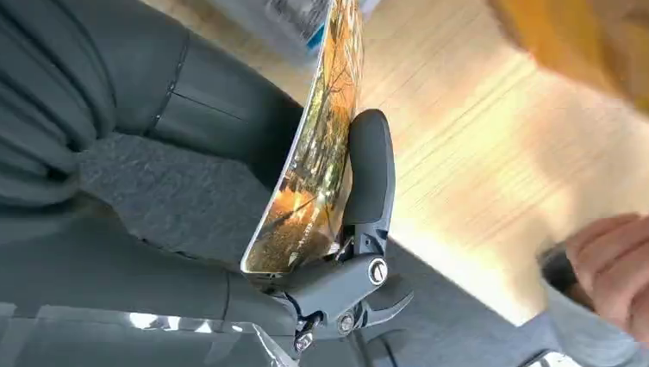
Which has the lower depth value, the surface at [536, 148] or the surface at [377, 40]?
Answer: The surface at [377, 40]
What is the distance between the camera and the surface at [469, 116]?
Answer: 23.9 cm
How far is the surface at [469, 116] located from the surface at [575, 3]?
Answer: 11.5 cm
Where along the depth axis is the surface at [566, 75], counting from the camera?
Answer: 16.5 cm
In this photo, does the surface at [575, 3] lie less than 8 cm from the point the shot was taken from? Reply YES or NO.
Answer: NO
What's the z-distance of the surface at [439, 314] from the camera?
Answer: 201.3 cm
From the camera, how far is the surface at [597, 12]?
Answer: 12.0 cm
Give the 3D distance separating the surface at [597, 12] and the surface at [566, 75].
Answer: 4.9 cm
